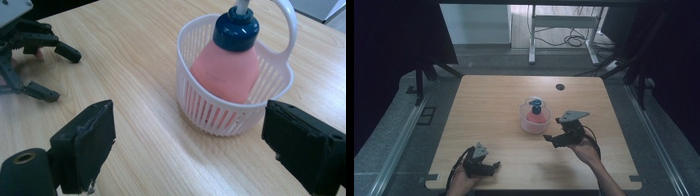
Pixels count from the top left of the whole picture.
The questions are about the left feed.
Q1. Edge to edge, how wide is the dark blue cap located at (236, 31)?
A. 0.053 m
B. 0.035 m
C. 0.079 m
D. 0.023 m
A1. B. 0.035 m

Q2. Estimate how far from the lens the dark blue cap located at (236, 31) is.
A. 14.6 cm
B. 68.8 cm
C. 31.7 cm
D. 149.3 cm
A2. A. 14.6 cm

